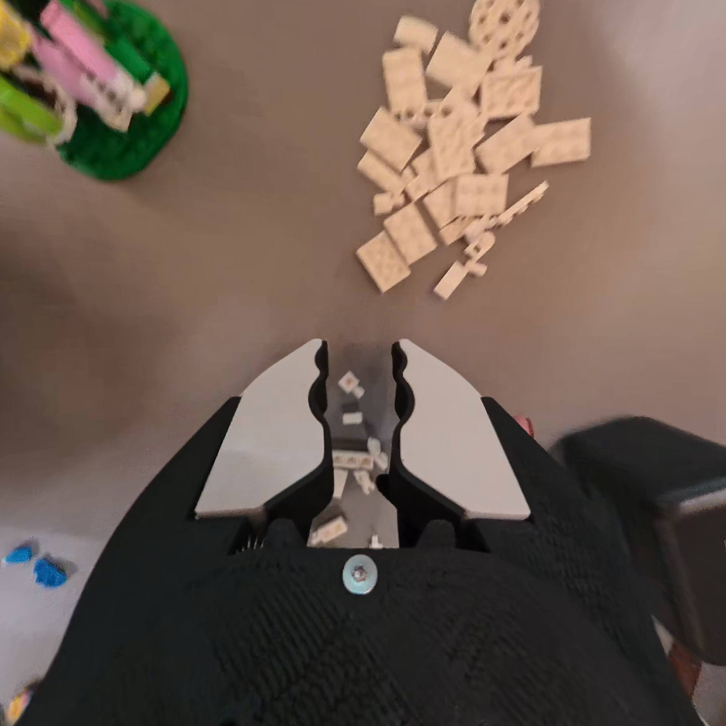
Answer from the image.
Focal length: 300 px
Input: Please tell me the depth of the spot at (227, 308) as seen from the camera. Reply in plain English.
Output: Seen from the camera, the spot at (227, 308) lies at a depth of 162 mm.
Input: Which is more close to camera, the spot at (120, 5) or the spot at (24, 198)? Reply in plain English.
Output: Measured from the camera, the closer of the spot at (120, 5) and the spot at (24, 198) is the spot at (120, 5).
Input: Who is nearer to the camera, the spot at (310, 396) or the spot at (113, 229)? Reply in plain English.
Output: Depth-wise, of the spot at (310, 396) and the spot at (113, 229), the nearer is the spot at (310, 396).
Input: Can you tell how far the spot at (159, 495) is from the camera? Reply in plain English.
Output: The depth at the spot at (159, 495) is 66 mm.
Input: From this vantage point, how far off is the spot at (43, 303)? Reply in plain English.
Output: Looking through the camera, the spot at (43, 303) is about 167 mm away.
